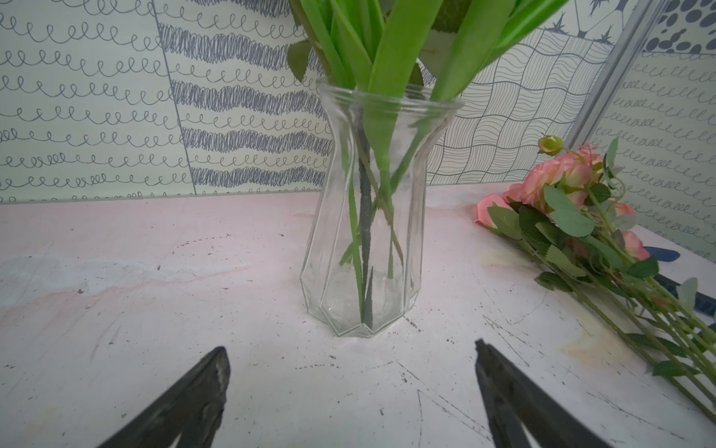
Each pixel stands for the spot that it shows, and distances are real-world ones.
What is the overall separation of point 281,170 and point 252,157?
4.9 centimetres

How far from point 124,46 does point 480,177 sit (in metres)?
0.634

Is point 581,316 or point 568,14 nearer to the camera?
point 581,316

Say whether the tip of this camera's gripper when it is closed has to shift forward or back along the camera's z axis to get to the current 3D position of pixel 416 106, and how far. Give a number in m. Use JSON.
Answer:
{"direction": "forward", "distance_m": 0.026}

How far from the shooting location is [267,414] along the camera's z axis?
16.7 cm

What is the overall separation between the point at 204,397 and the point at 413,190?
14.3cm

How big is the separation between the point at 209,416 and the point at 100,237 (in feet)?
1.004

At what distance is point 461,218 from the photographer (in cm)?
40.7

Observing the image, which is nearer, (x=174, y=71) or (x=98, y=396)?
(x=98, y=396)

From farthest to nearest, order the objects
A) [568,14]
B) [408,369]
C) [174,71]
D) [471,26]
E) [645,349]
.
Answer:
[568,14]
[174,71]
[645,349]
[408,369]
[471,26]

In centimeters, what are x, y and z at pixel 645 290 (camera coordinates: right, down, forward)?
(27.5, 6.4, 23.6)

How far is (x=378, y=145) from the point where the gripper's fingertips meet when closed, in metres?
0.099

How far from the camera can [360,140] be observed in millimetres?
139

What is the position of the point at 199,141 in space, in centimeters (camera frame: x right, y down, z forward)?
(-22.3, -10.4, 36.6)

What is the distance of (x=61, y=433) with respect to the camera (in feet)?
0.485

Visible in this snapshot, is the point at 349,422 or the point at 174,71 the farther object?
the point at 174,71

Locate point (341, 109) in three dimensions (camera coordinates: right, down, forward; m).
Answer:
(-0.006, -0.054, 0.134)

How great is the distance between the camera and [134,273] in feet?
0.804

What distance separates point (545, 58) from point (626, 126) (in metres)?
0.235

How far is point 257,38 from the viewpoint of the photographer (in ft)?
1.070

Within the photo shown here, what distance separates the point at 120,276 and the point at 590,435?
0.333 metres

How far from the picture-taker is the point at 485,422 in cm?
17.9

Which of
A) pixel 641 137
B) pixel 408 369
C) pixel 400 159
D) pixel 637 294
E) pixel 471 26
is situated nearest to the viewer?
pixel 471 26

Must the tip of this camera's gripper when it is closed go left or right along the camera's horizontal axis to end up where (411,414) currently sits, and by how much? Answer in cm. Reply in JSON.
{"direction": "right", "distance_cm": 4.1}

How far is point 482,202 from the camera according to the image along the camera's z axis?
0.382m

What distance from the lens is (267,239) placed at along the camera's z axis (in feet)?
1.011

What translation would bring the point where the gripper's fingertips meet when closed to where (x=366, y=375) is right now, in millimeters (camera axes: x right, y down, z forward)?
(10, 64, 99)
